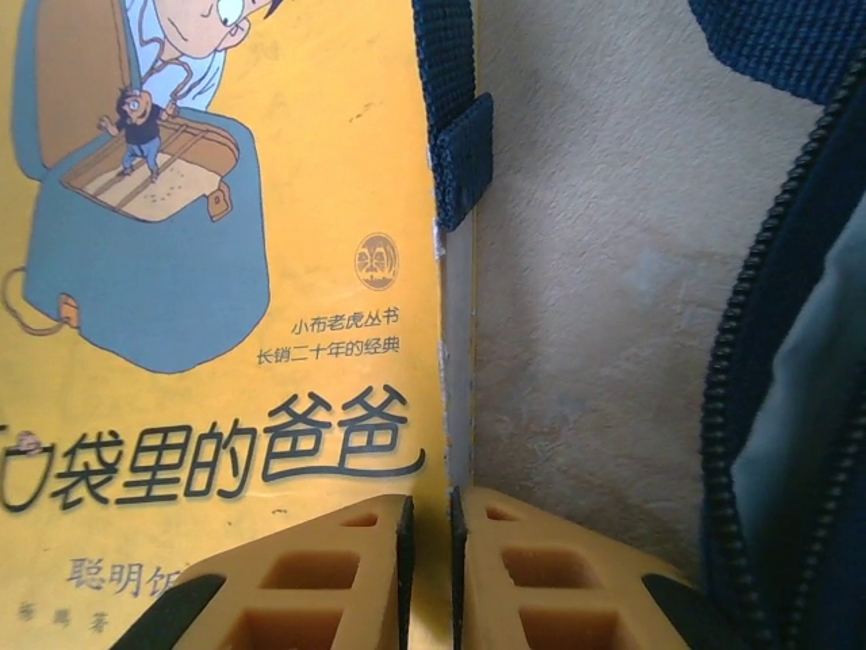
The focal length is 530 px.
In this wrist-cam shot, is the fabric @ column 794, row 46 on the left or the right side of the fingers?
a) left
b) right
b
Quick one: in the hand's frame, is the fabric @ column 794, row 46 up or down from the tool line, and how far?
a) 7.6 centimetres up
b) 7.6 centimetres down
a
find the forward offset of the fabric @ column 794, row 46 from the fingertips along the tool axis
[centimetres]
1.2 centimetres
